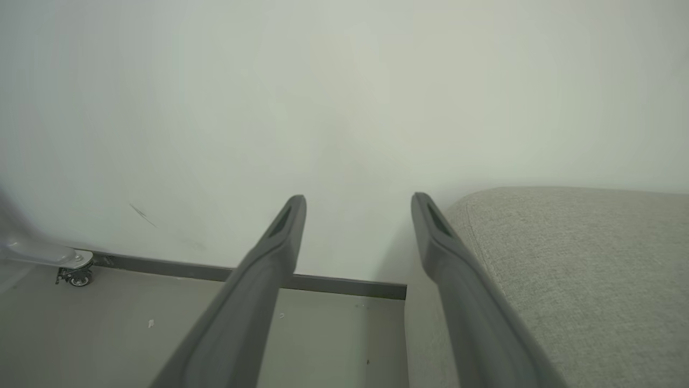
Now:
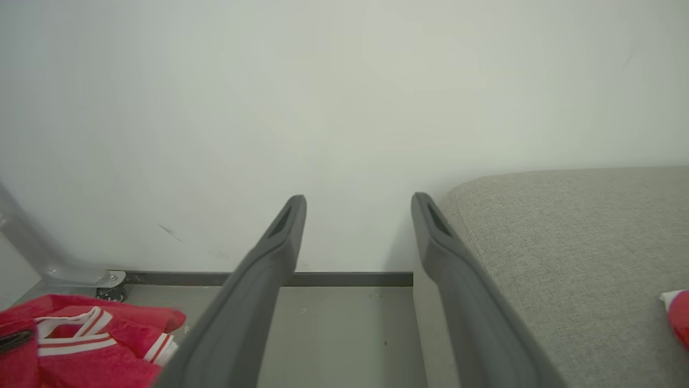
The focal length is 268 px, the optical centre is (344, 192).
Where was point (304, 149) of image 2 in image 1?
[299, 135]
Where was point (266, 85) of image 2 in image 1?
[260, 55]
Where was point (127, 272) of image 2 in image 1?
[94, 253]
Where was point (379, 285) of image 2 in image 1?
[368, 296]
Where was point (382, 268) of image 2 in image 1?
[374, 277]
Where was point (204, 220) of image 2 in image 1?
[182, 205]
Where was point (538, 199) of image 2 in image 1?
[570, 221]
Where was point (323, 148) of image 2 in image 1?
[320, 137]
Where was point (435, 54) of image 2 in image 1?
[462, 37]
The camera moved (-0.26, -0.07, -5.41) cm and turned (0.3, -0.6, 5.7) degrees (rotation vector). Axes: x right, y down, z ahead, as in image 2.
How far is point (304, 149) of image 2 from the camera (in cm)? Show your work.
Match in image 1: (299, 135)
Lens distortion: small
With the camera's turn undone = (299, 135) rotated by (-0.3, 0.6, -5.7) degrees = (297, 141)
Parallax in y = 141 - 149 = -8 px, too small to triangulate
Depth by eye: about 42.6 cm
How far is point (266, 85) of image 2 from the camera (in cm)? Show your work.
Match in image 1: (260, 55)
Lens distortion: small
With the camera's turn undone = (260, 55) rotated by (-0.3, 0.6, -5.7) degrees = (250, 66)
Parallax in y = 66 - 85 = -19 px
Pixels from centre = 66 - 192 = -126 px
Depth = (focal length * move down - pixels from centre * move ahead) / parallax = (268 * (-0.07) - (-126) * (-5.41)) / (-19) = (-18.76 - 681.66) / (-19) = -700.42 / (-19) = 36.9 cm
